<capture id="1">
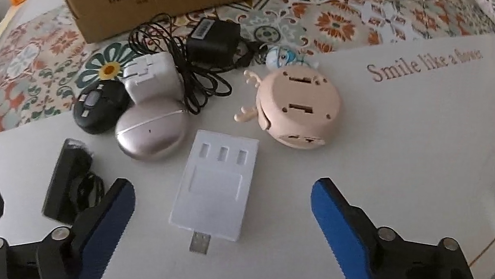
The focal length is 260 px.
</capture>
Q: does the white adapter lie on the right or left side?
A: Left
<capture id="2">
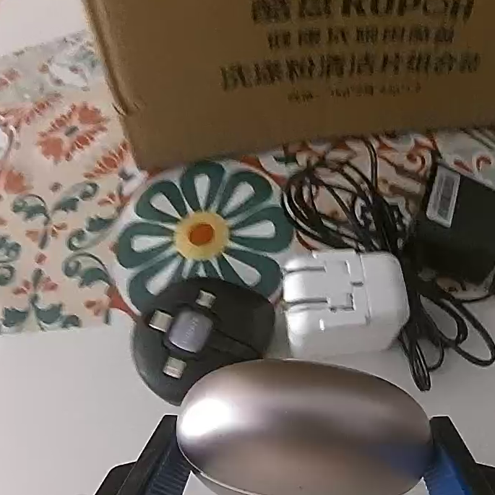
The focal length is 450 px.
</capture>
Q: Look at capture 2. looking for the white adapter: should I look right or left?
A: Right
